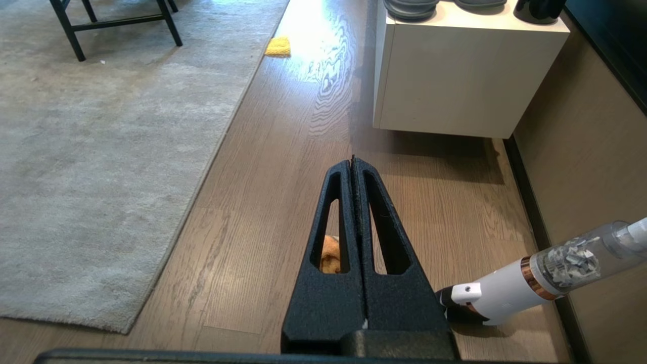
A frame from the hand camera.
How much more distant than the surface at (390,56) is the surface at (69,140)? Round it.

30 cm

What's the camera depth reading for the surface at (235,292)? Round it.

74 cm

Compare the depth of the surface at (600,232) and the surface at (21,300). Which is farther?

The surface at (21,300)

